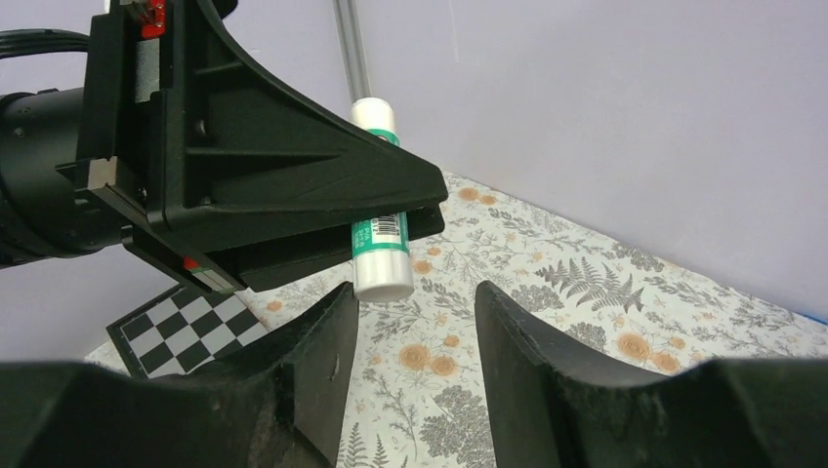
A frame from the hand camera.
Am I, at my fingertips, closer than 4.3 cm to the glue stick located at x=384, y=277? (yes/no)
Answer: yes
